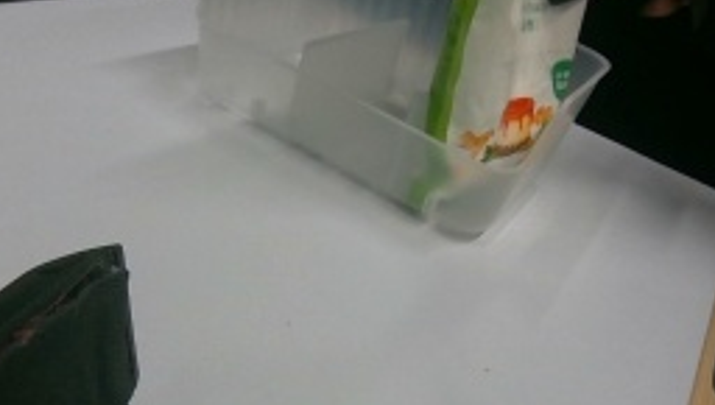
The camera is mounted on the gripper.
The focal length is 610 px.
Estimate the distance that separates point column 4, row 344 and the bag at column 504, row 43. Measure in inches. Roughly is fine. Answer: About 12 in apart.
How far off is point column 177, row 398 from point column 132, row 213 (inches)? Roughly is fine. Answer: I get 4 in.
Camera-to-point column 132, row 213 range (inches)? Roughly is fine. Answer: Roughly 11 in.
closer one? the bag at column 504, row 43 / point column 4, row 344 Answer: Point column 4, row 344 is nearer.
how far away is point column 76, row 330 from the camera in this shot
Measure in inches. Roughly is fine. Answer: It's about 3 in away.
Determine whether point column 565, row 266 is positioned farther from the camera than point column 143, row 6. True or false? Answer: False.
